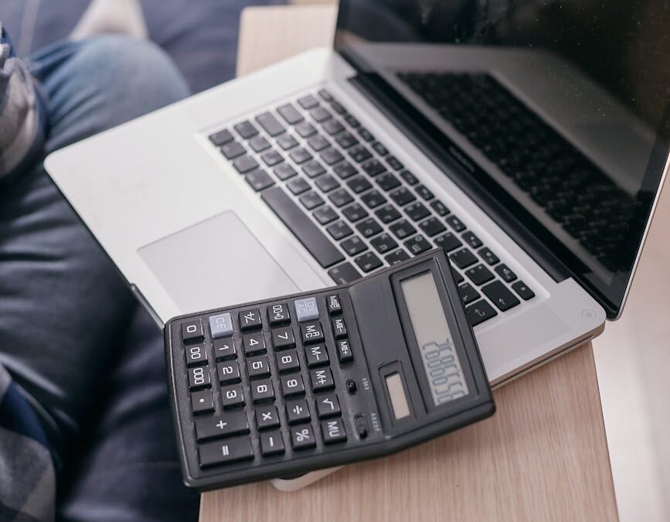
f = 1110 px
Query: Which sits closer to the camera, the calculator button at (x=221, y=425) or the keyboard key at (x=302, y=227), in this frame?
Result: Comparing the calculator button at (x=221, y=425) with the keyboard key at (x=302, y=227), the nearer to the camera is the calculator button.
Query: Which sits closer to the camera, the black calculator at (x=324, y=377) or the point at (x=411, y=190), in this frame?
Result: Comparing the black calculator at (x=324, y=377) with the point at (x=411, y=190), the nearer to the camera is the black calculator at (x=324, y=377).
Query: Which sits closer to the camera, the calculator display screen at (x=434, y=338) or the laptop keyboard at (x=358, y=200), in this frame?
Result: Comparing the calculator display screen at (x=434, y=338) with the laptop keyboard at (x=358, y=200), the nearer to the camera is the calculator display screen.
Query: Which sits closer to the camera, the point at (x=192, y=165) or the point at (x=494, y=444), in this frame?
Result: Comparing the point at (x=192, y=165) with the point at (x=494, y=444), the nearer to the camera is the point at (x=494, y=444).
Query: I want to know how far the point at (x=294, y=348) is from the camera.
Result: Relative to the camera, the point at (x=294, y=348) sits at a depth of 723mm.
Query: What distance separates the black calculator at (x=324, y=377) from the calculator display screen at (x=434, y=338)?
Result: The distance from the black calculator at (x=324, y=377) to the calculator display screen at (x=434, y=338) is 75mm.
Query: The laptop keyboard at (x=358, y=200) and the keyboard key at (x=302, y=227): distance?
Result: Between the laptop keyboard at (x=358, y=200) and the keyboard key at (x=302, y=227), the distance is 50mm.
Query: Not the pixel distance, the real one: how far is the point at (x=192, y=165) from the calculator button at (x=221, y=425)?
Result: The point at (x=192, y=165) and the calculator button at (x=221, y=425) are 248mm apart.
